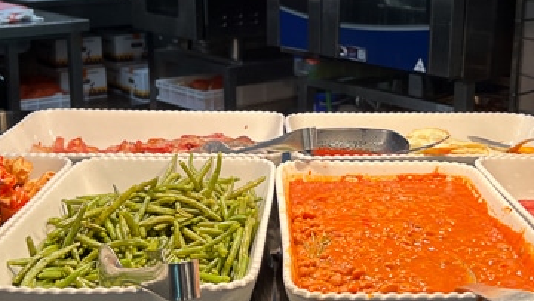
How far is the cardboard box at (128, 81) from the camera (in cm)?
613.3
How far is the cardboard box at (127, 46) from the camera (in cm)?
617.2
